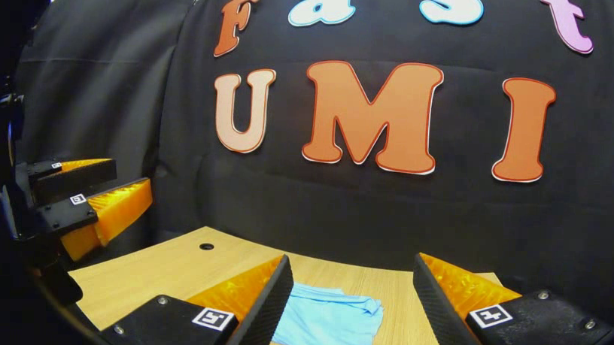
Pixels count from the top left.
Input: How far back from the lens is the light blue shirt seen at <332, 325>? Round it. Reply in plain English.
Output: Maybe 40 cm.
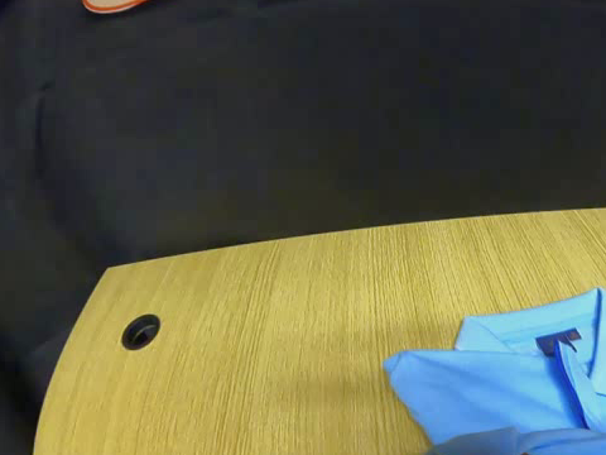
Input: How far back from the lens is the pale wooden bench seen at <234, 434>? Round it. Reply in plain English.
Output: Maybe 30 cm.
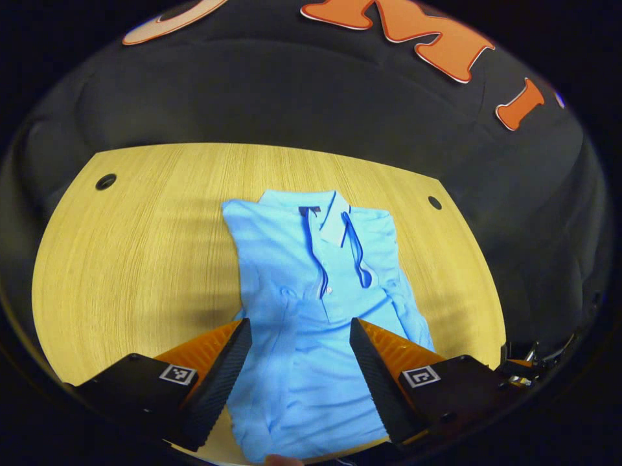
Input: How far back from the lens is the point at <426, 347>? Round it. Reply in plain English.
Output: Maybe 25 cm.
